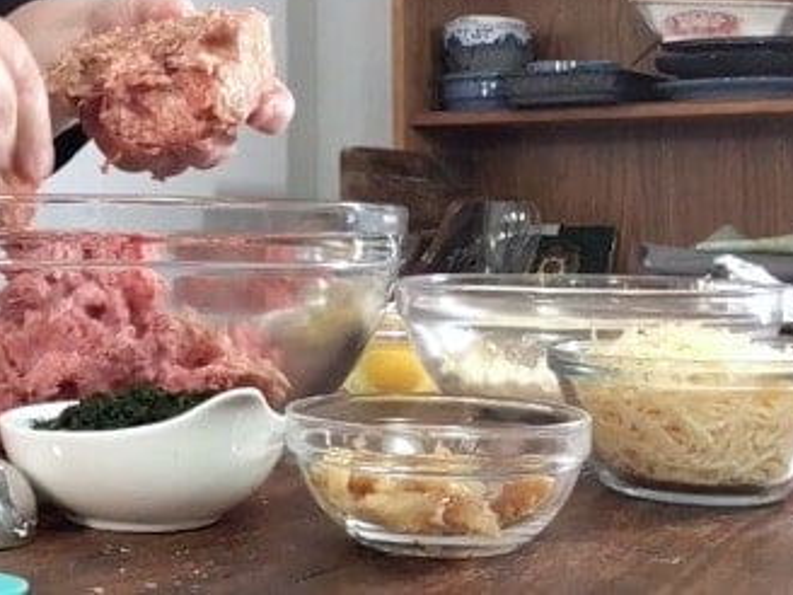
Question: Measure longest side of the bowl of grated cheese at 554,313. Answer in inches. Answer in a sentence.
Answer: I'd guess 7.0 in.

Question: Estimate the camera's range to the shredded cheese in bowl at 702,409. Answer in inches. Answer in a sentence.
Answer: It's roughly 41.0 in from the lens.

Question: Longest visible extent of the small decorative bowl at 438,468, in inches? Tell me briefly.
Answer: Maybe 4.1 in.

Question: Nearer to camera: the small decorative bowl at 438,468, or the raw ground meat at 64,342? Answer in a sentence.
Answer: The small decorative bowl is closer.

